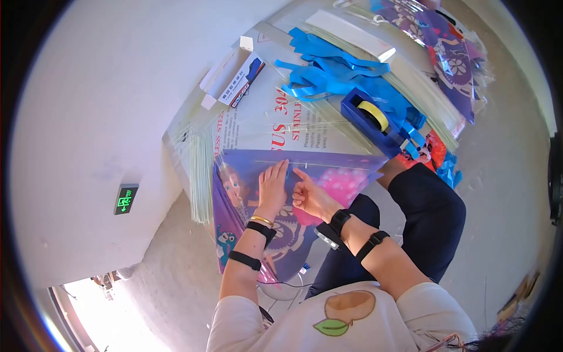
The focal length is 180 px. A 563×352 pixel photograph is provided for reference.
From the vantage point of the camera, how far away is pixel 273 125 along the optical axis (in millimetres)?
579

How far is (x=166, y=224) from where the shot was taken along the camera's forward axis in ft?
4.809

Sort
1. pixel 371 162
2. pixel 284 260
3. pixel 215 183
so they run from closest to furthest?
1. pixel 371 162
2. pixel 284 260
3. pixel 215 183

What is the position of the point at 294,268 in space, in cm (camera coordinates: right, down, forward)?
(2.6, 31.2, 57.2)

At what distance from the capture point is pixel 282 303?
1099 millimetres

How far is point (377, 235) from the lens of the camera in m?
0.332

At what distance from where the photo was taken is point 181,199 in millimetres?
1352

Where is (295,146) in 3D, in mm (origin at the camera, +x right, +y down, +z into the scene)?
(25, -98, 557)

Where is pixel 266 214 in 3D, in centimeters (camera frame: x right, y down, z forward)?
(-5.4, 9.6, 47.0)

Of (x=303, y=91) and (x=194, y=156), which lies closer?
(x=303, y=91)

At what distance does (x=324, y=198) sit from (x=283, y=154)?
0.672 feet

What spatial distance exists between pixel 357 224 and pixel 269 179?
272 millimetres

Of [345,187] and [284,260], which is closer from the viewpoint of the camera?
[345,187]

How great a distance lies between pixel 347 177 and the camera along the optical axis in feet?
1.642

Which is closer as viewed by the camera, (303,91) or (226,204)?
(303,91)

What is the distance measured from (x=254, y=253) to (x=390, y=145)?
1.418 feet

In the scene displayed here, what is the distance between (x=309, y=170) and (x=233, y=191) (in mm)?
276

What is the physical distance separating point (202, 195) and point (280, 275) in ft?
1.426

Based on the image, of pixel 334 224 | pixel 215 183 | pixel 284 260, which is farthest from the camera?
pixel 215 183

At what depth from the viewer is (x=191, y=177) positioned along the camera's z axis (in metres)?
0.699

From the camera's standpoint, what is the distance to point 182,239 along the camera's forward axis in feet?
4.659

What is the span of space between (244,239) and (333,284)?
265 millimetres

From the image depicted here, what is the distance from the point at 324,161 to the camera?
0.525 meters
